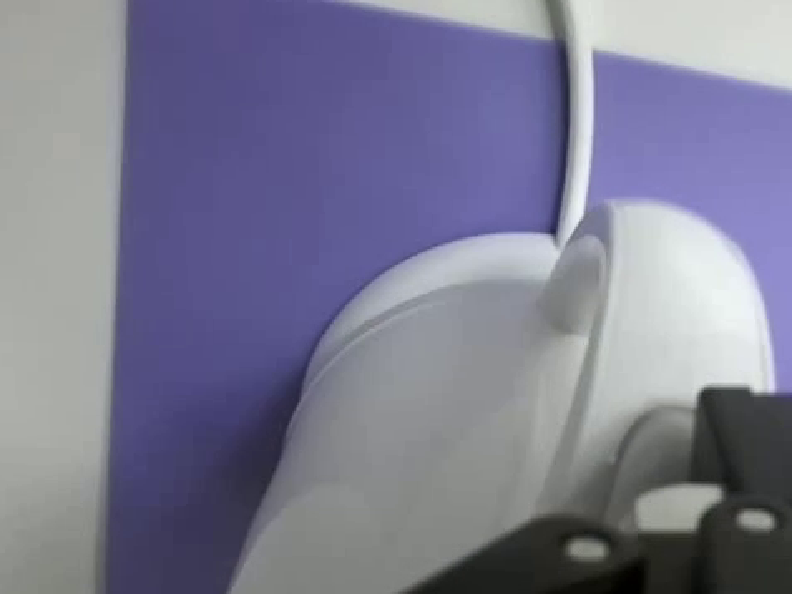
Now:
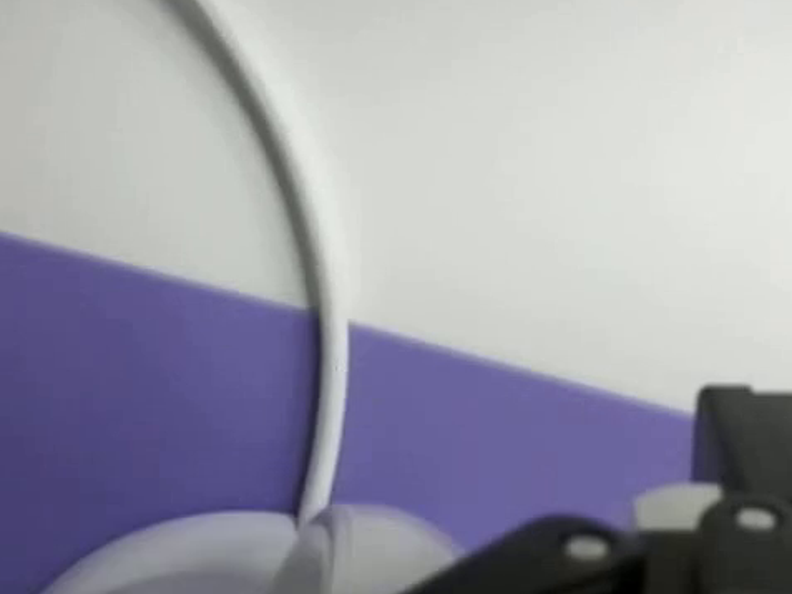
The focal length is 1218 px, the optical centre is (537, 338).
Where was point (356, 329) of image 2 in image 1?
[600, 56]
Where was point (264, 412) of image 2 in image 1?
[521, 139]
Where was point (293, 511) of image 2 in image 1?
[552, 231]
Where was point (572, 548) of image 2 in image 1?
on the gripper
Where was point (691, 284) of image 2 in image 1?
out of view
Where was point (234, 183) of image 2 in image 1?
out of view
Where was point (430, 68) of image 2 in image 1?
out of view
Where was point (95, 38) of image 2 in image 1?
out of view
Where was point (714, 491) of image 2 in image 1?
on the gripper
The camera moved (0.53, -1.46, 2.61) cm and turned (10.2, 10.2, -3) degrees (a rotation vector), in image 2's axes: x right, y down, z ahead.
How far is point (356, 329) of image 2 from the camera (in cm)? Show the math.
Same point in image 1: (600, 56)
Lens distortion: small
Corrected for the turn = (600, 56) rotated by (-10.2, -10.2, 3) degrees = (392, 275)
Disparity in y = 275 - 329 = -54 px
Pixels from centre = 275 - 338 = -63 px
Depth = (focal length * move down - pixels from centre * move ahead) / disparity = (1218 * (-1.46) - (-63) * 2.61) / (-54) = (-1778.28 - (-164.43)) / (-54) = -1613.85 / (-54) = 29.9 cm
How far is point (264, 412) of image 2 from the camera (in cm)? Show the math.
Same point in image 1: (521, 139)
Lens distortion: small
Corrected for the turn = (521, 139) rotated by (-10.2, -10.2, 3) degrees = (307, 350)
Disparity in y = 350 - 412 = -62 px
Pixels from centre = 350 - 338 = 12 px
Depth = (focal length * move down - pixels from centre * move ahead) / disparity = (1218 * (-1.46) - 12 * 2.61) / (-62) = (-1778.28 - 31.32) / (-62) = -1809.6 / (-62) = 29.2 cm
